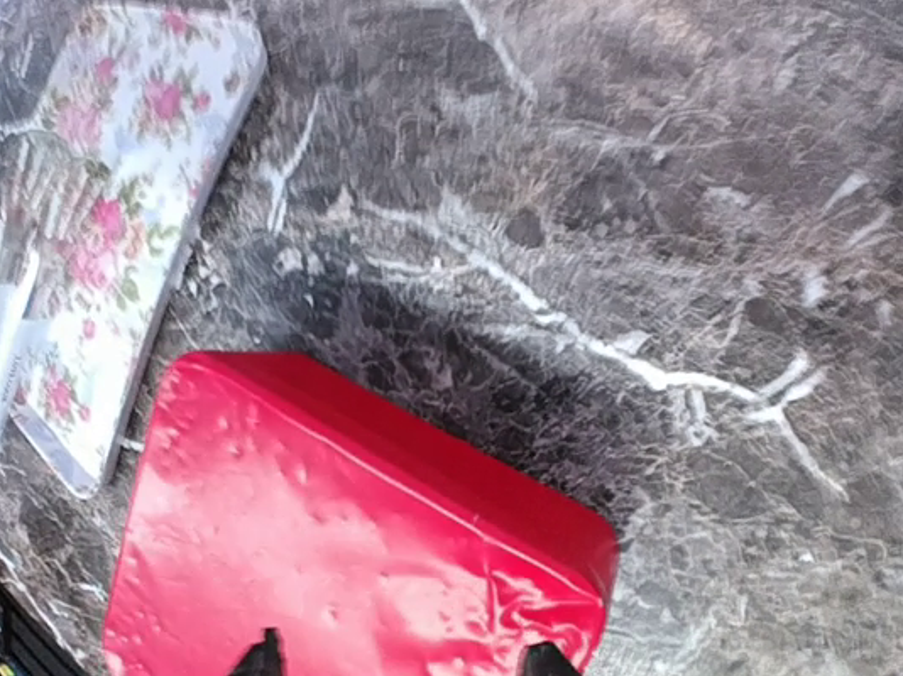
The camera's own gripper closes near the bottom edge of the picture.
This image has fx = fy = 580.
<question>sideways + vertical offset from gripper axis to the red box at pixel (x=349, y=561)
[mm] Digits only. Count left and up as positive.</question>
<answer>(+17, -46)</answer>
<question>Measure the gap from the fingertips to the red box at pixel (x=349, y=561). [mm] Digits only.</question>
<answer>90</answer>
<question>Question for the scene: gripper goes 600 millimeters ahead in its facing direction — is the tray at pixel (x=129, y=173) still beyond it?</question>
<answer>no</answer>
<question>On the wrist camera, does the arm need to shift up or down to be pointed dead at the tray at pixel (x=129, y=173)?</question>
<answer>up</answer>
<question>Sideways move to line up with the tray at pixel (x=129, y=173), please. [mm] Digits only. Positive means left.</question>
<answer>+165</answer>
